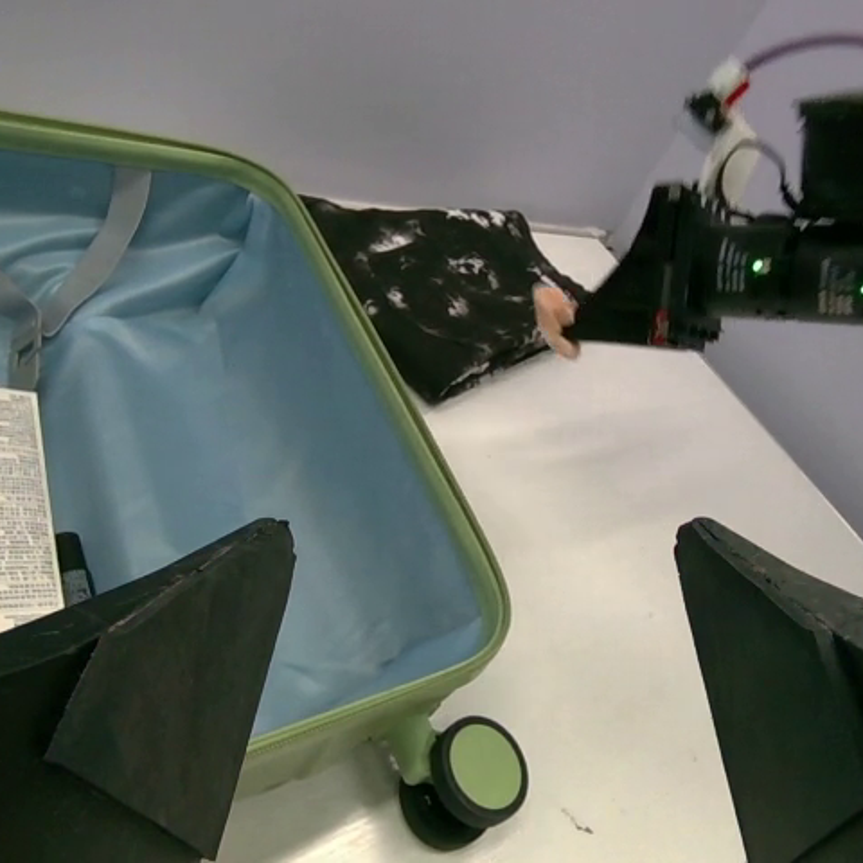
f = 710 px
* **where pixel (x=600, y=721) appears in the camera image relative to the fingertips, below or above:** below
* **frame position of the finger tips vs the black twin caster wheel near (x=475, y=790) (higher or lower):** higher
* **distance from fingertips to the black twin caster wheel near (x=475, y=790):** 26.7 cm
